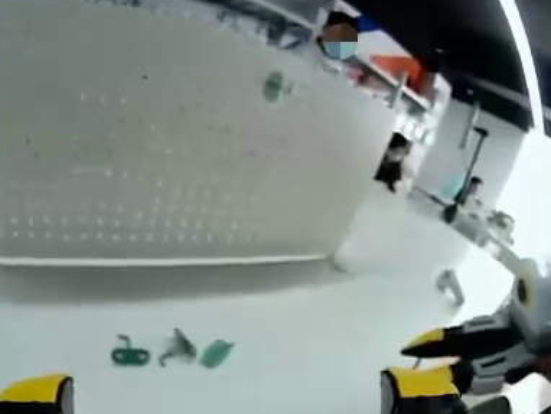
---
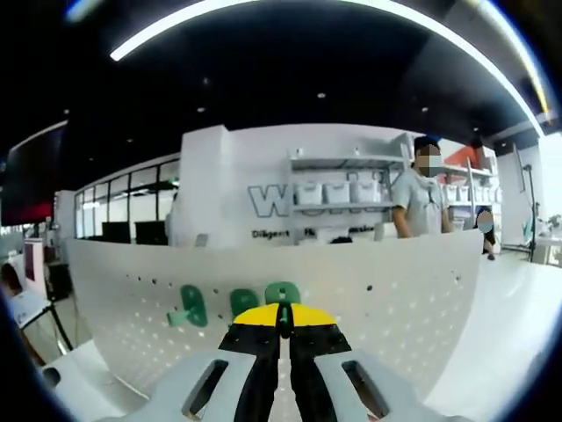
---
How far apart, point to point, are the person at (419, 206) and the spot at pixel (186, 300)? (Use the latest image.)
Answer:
144 cm
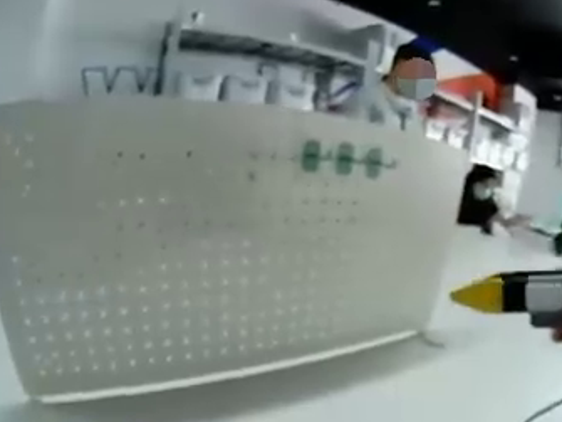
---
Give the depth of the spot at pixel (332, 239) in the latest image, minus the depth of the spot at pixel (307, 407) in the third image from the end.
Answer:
18 cm
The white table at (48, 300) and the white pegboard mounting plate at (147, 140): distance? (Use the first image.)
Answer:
25 cm
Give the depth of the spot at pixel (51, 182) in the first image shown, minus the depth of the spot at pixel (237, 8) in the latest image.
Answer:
-236 cm
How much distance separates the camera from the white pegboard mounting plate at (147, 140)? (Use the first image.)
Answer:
37 cm
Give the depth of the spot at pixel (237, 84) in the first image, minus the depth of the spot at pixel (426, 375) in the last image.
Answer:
-10 cm
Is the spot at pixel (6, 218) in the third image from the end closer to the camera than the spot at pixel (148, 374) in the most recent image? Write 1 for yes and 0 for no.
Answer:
1
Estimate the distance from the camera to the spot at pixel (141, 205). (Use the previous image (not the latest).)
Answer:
329 cm
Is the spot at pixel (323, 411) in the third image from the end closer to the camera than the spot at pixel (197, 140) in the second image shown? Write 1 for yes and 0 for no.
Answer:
1
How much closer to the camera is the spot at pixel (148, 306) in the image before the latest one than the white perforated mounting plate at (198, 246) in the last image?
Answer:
26 cm
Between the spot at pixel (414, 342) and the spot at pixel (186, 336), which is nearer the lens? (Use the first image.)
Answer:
the spot at pixel (414, 342)
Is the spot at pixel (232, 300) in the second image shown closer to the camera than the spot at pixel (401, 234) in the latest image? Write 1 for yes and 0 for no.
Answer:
1
